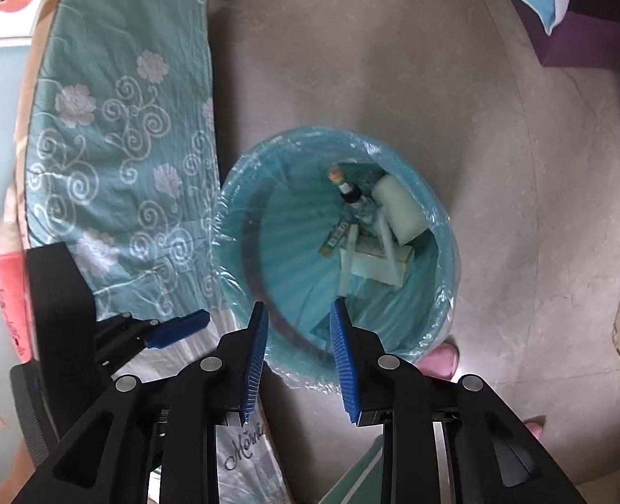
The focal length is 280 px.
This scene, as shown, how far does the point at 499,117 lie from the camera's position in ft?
1.068

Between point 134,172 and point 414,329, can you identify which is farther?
point 134,172

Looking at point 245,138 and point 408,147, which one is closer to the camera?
point 408,147

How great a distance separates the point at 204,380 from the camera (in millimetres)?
70

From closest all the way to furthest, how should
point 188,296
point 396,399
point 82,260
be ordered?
point 396,399 < point 82,260 < point 188,296

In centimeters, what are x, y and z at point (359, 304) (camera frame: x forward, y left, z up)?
(40.4, -7.2, -7.7)

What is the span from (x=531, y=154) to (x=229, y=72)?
61.4cm

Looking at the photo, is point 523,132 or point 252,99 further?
point 252,99

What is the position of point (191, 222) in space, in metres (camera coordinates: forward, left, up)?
(0.448, 0.201, 0.049)

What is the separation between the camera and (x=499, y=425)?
51 mm

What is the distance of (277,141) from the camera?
9.00 inches

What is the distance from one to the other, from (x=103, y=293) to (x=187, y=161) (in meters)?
0.256

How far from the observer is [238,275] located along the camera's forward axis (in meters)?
0.314

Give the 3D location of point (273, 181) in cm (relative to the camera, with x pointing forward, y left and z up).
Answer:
(30.2, 4.0, 7.8)

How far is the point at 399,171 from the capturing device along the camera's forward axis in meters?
0.185

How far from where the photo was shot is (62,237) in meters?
0.268

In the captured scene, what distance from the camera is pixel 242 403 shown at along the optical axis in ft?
0.223

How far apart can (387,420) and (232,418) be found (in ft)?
0.139

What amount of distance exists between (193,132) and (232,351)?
1.506 feet

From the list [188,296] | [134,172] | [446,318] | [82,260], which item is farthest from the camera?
[188,296]

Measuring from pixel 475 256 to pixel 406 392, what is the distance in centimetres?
41.4

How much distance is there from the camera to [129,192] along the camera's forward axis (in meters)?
0.349

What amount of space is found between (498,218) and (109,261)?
1.903 feet
